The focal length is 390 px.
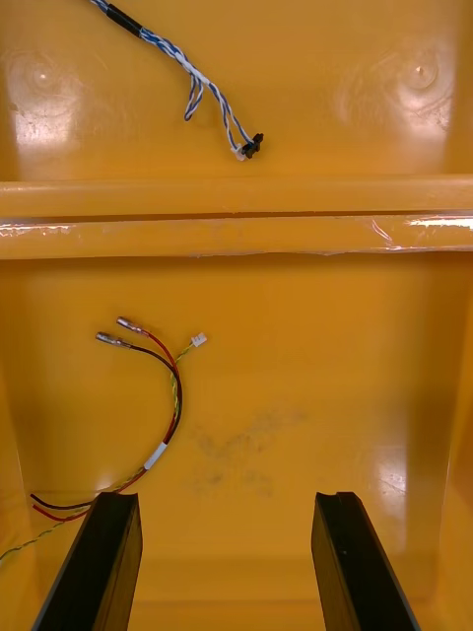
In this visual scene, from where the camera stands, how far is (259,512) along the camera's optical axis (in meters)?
0.28

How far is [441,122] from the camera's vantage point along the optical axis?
0.22 metres

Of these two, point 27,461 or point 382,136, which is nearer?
point 382,136

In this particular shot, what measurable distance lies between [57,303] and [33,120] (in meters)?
0.10

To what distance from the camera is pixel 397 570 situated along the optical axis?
0.29m

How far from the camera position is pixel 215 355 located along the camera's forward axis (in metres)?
0.25

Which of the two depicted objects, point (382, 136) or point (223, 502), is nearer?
point (382, 136)

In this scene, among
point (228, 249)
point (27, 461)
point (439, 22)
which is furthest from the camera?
point (27, 461)

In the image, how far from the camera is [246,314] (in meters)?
0.24

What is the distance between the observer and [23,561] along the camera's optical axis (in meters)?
0.27

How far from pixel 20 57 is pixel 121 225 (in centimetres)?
12.8

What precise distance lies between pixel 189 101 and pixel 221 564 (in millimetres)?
313

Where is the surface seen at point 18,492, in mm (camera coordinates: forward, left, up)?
(269, 147, -124)

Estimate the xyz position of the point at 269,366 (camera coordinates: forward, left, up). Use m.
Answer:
(0.251, -0.027, -0.033)

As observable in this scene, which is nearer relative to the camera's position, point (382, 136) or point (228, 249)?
point (228, 249)

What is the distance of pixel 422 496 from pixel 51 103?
348 mm

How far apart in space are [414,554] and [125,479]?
22.1 cm

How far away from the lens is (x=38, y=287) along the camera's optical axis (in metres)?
0.24

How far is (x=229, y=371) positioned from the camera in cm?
25.2

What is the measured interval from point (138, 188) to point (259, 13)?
126 millimetres

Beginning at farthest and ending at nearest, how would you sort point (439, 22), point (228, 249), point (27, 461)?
point (27, 461) → point (439, 22) → point (228, 249)

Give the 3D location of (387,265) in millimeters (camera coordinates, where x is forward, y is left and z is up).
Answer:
(237, -97, 30)

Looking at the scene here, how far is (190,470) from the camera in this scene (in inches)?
10.59
